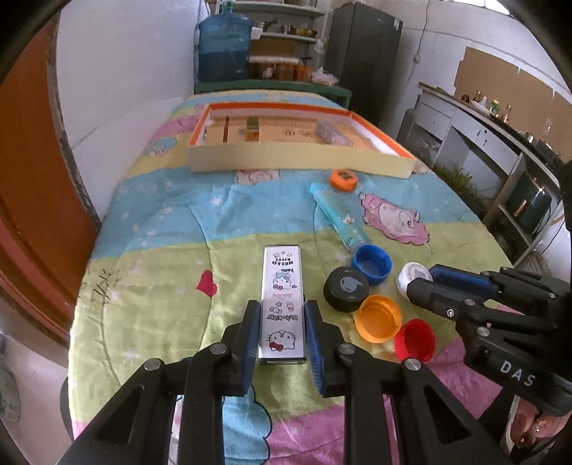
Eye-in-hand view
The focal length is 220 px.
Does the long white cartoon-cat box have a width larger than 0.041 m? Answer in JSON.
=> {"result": false}
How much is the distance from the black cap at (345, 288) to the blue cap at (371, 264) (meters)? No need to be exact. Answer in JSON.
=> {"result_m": 0.04}
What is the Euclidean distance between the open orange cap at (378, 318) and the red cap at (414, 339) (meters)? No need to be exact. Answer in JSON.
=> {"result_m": 0.03}
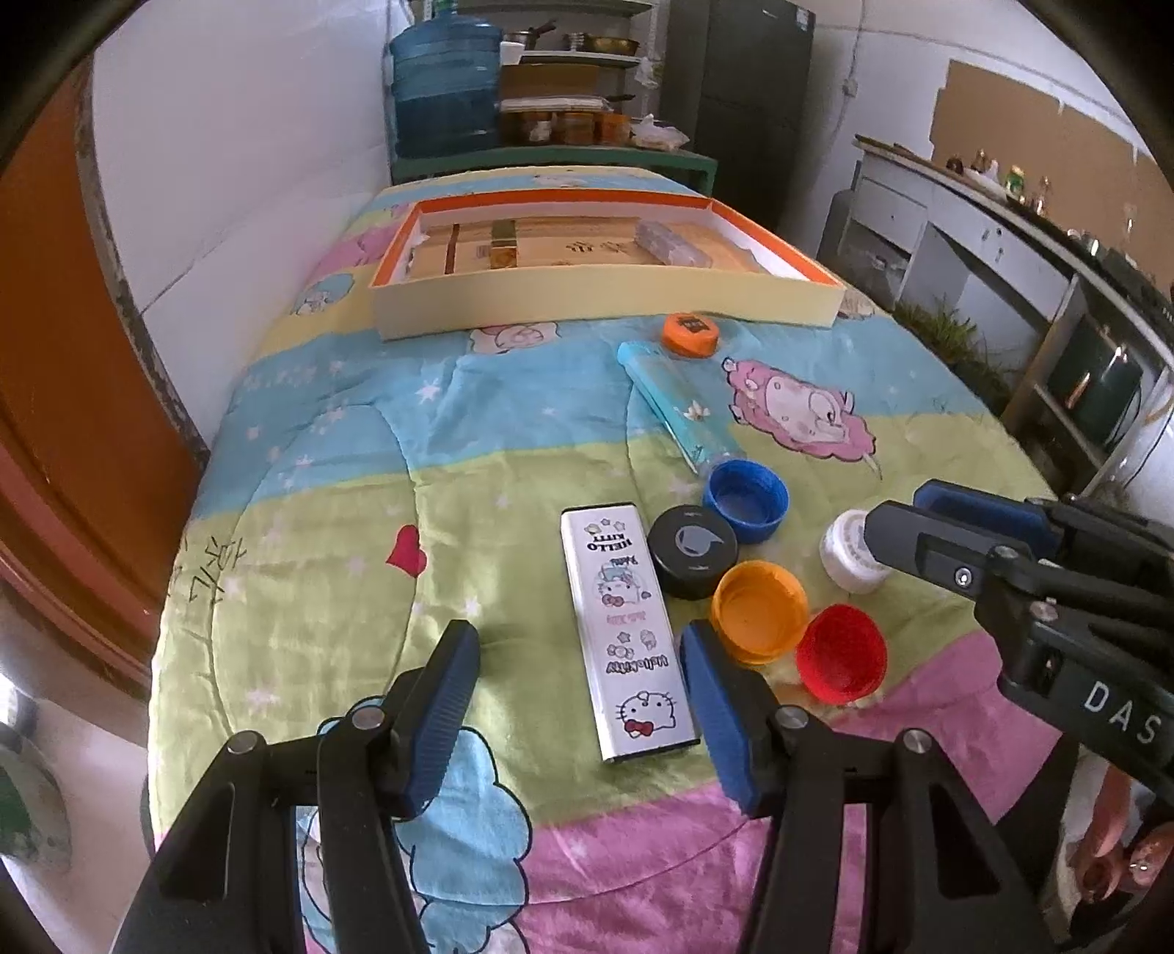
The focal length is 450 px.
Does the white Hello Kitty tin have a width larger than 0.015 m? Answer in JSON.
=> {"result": true}
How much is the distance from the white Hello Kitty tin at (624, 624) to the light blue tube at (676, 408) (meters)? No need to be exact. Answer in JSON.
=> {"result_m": 0.10}
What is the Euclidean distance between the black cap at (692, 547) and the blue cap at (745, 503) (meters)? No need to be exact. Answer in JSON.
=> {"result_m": 0.04}
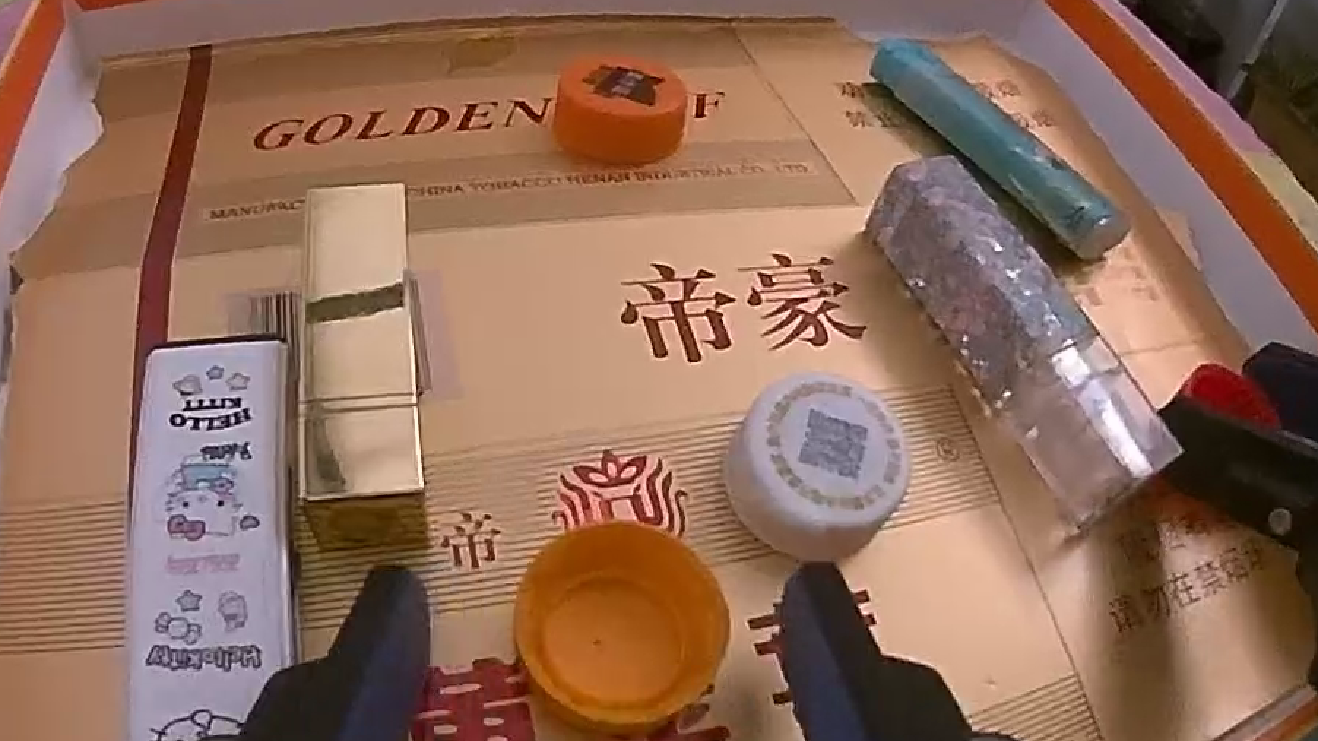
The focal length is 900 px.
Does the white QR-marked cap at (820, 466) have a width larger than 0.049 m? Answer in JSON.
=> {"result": false}
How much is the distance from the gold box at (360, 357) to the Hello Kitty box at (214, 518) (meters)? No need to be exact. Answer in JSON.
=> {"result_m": 0.03}
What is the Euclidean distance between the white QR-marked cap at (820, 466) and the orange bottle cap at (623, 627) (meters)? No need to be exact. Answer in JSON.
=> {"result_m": 0.04}
